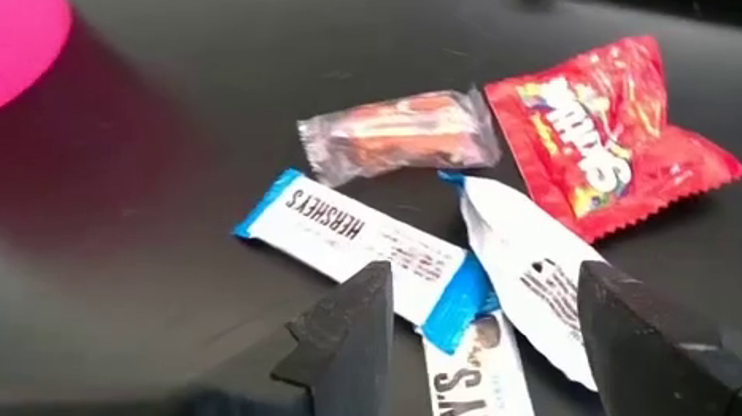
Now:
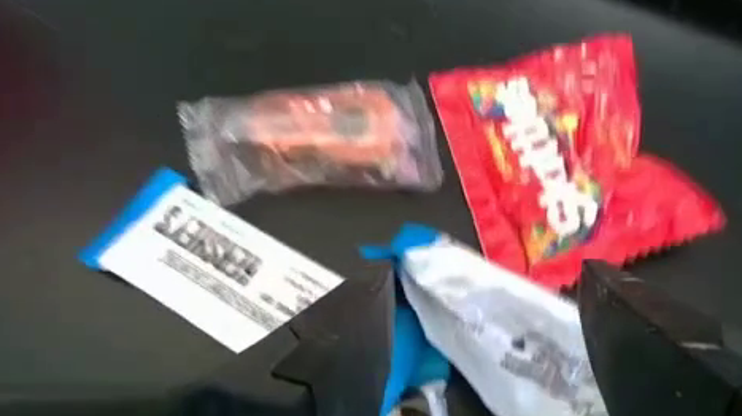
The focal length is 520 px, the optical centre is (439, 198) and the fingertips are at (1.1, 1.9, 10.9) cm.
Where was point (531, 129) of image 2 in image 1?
[570, 113]
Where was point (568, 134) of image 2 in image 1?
[601, 114]
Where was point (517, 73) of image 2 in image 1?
[557, 74]
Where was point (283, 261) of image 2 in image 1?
[379, 222]
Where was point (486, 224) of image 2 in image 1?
[538, 190]
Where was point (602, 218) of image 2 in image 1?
[636, 177]
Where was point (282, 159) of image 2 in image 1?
[374, 152]
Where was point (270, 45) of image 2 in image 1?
[360, 74]
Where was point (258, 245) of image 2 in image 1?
[359, 212]
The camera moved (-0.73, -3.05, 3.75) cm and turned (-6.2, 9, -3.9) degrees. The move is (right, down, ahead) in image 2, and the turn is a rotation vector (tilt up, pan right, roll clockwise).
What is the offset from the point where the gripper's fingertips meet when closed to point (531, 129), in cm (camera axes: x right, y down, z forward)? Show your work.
Same point in image 1: (570, 113)
Lens distortion: small
Corrected for the turn = (570, 113) rotated by (6.2, -9, 3.9) degrees = (495, 64)
Parallax in y = 64 − 129 = -65 px
Pixels from centre = 64 − 198 = -134 px
Depth = (focal length × move down − pixels from centre × move ahead) ÷ parallax = (520 × (-3.05) − (-134) × 3.75) ÷ (-65) = (-1586 − (-502.5)) ÷ (-65) = -1083.5 ÷ (-65) = 16.7 cm
Right of the camera = (x − centre x) × depth ÷ focal length = (531 − 439) × 16.7 ÷ 520 = 3.0 cm
Down from the camera = (y − centre y) × depth ÷ focal length = (129 − 198) × 16.7 ÷ 520 = -2.2 cm
From the fingertips = (right, down, depth) − fingertips = (3.0, -2.2, 16.7) − (1.1, 1.9, 10.9) = (1.9, -4.1, 5.8) cm
Is that point where the fingertips would close? no
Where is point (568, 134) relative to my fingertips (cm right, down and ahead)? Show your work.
Same point in image 1: (601, 114)
Lens distortion: small
Corrected for the turn = (601, 114) rotated by (6.2, -9, 3.9) degrees = (525, 68)
Parallax in y = 68 − 134 = -66 px
Pixels from centre = 68 − 198 = -130 px
Depth = (focal length × move down − pixels from centre × move ahead) ÷ parallax = (520 × (-3.05) − (-130) × 3.75) ÷ (-66) = (-1586 − (-487.5)) ÷ (-66) = -1098.5 ÷ (-66) = 16.6 cm
Right of the camera = (x − centre x) × depth ÷ focal length = (568 − 439) × 16.6 ÷ 520 = 4.1 cm
Down from the camera = (y − centre y) × depth ÷ focal length = (134 − 198) × 16.6 ÷ 520 = -2.0 cm
From the fingertips = (right, down, depth) − fingertips = (4.1, -2.0, 16.6) − (1.1, 1.9, 10.9) = (3.0, -3.9, 5.7) cm
Is that point where the fingertips would close? no
